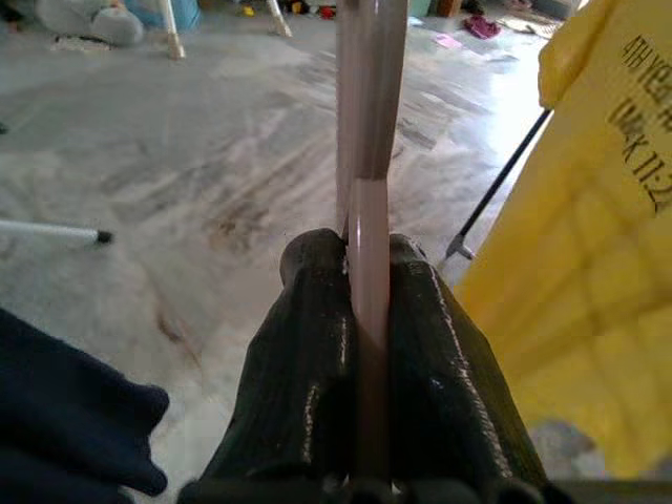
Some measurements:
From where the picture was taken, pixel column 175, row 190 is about one hundred eleven centimetres away.
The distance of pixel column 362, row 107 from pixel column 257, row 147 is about one hundred twenty-six centimetres.
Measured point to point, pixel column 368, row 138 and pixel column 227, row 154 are one hundred twenty-three centimetres apart.
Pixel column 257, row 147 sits one hundred twenty-eight centimetres from the camera.
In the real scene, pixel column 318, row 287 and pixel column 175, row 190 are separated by one hundred thirteen centimetres, point to point.
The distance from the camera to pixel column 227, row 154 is one hundred twenty-four centimetres.
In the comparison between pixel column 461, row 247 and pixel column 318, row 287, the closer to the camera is pixel column 318, row 287.
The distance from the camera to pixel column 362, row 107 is seven centimetres.
